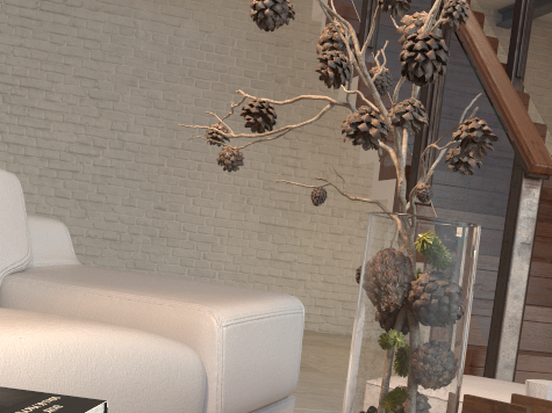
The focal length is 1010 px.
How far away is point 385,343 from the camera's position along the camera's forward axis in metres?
1.00

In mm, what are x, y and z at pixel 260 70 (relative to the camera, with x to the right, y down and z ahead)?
(-114, -1117, 9087)

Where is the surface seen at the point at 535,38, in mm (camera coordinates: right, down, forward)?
(1422, -901, 5791)

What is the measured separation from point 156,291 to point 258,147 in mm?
6630

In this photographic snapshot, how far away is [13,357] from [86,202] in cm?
699

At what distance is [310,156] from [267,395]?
683 centimetres

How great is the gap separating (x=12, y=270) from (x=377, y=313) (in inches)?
73.0

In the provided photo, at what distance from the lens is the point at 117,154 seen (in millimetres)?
8772

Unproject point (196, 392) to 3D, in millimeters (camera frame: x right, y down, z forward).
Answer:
(-175, 400, 2197)

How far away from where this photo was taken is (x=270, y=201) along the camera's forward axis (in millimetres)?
9086

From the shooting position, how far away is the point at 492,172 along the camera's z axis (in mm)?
4032

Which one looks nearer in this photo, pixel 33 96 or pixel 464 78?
pixel 464 78

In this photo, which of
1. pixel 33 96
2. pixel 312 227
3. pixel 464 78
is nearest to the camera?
pixel 464 78

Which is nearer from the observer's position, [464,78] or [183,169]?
[464,78]

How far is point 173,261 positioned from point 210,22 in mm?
1981

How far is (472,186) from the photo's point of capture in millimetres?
4186

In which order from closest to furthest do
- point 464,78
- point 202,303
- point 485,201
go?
point 202,303
point 485,201
point 464,78

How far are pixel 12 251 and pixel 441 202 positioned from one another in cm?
226

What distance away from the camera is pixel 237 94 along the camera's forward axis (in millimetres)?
9035

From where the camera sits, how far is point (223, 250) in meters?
8.97

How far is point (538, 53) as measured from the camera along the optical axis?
5722 mm

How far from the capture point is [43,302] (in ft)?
8.41

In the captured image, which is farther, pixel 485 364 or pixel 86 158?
pixel 86 158
